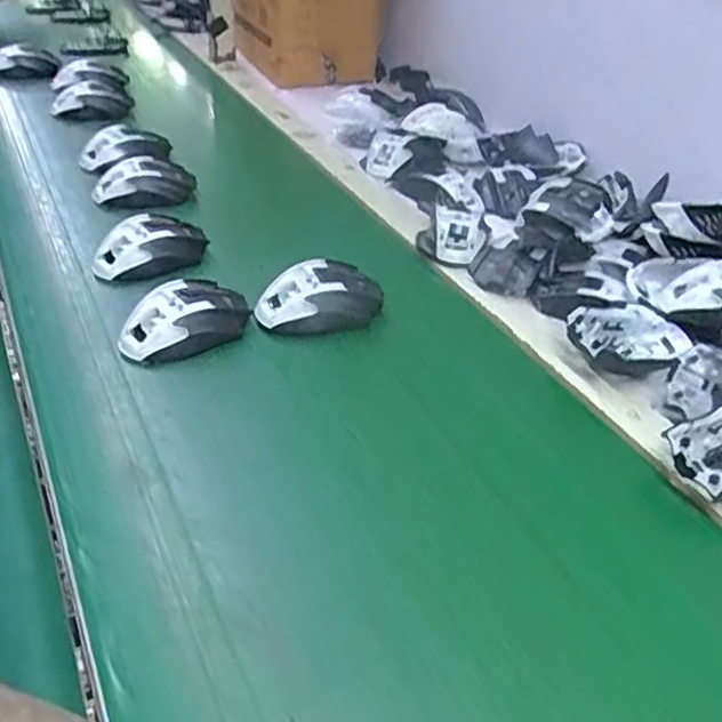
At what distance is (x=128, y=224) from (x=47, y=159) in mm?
302

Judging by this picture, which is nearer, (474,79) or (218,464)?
(218,464)

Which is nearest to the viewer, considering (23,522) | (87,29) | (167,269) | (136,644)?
(136,644)

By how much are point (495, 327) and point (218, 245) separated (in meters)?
0.314

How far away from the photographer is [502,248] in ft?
2.394

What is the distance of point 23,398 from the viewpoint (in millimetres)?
576

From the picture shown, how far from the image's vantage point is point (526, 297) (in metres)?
0.695

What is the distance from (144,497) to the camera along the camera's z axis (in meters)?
0.485

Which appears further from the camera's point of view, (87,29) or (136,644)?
(87,29)

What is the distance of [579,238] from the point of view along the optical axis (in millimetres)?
732

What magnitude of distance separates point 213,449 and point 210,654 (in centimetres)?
17.6

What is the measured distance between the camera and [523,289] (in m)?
0.696

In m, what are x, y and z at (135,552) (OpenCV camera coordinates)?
(-0.141, 0.120, 0.446)

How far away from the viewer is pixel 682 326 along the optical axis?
2.083ft

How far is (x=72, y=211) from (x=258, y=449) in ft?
1.458

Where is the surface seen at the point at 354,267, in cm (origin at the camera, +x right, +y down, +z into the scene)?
(-0.6, -9.0, 68.5)

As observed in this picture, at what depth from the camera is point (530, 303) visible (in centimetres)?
69.0

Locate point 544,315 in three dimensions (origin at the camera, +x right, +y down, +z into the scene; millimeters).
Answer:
(175, -43, 680)

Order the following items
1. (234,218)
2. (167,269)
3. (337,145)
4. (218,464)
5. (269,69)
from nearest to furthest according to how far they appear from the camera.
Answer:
(218,464)
(167,269)
(234,218)
(337,145)
(269,69)

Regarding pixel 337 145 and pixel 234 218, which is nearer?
pixel 234 218

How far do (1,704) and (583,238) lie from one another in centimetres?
63.8

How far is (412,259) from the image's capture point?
75.0 cm

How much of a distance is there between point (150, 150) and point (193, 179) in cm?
9.1
